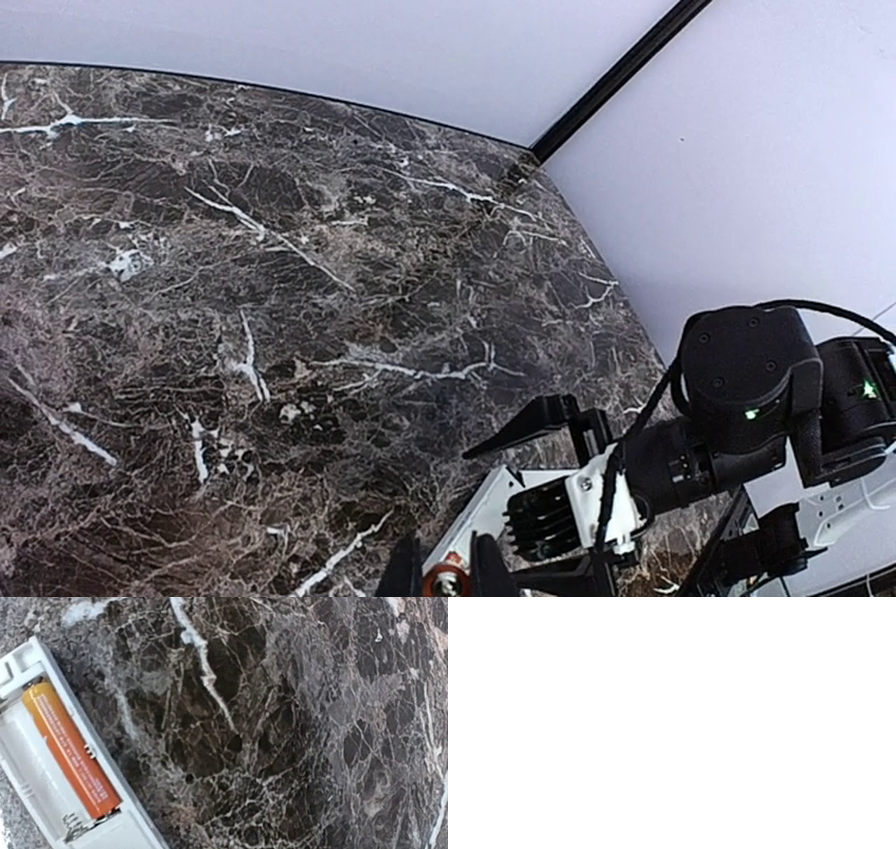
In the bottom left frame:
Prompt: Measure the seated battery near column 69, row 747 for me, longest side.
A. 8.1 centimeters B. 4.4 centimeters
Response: B

